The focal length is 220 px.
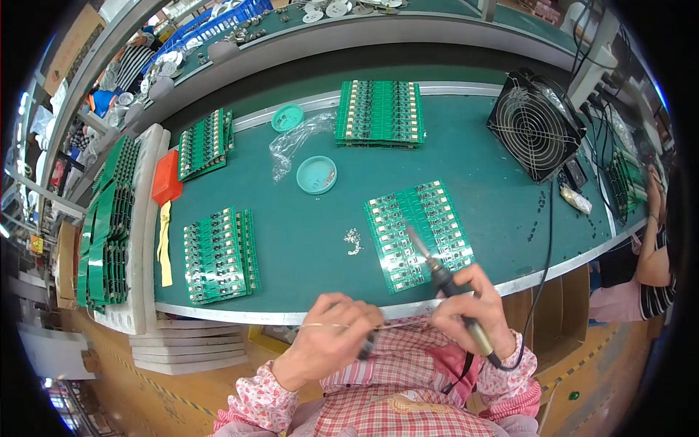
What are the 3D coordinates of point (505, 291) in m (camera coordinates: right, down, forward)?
(0.243, 0.103, 0.260)

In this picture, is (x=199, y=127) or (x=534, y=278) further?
(x=199, y=127)

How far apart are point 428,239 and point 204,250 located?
36.0 cm

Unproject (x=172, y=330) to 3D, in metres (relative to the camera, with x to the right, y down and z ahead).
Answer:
(-0.663, 0.420, 0.602)

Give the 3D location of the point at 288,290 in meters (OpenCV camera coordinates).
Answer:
(-0.082, 0.102, 0.320)

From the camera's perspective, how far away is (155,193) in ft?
1.26

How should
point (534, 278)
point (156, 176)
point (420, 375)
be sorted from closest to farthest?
point (534, 278) < point (420, 375) < point (156, 176)

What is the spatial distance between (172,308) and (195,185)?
27.5cm

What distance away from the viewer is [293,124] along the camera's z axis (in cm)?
39.8

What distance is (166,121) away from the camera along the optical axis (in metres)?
0.51

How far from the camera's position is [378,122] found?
33.5 centimetres

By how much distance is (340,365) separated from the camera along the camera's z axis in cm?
20.4

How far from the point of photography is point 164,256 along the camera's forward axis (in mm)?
377

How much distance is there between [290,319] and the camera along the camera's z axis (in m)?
0.31

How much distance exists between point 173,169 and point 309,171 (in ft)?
1.12

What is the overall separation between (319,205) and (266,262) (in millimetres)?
125

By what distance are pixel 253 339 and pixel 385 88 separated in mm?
1055

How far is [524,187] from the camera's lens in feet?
0.97

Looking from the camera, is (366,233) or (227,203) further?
(227,203)

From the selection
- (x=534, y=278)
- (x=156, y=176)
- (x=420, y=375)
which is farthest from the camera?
(x=156, y=176)

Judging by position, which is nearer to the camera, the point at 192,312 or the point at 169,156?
the point at 192,312

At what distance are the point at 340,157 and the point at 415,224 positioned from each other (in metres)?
0.16

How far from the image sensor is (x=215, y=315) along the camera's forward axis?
12.73 inches
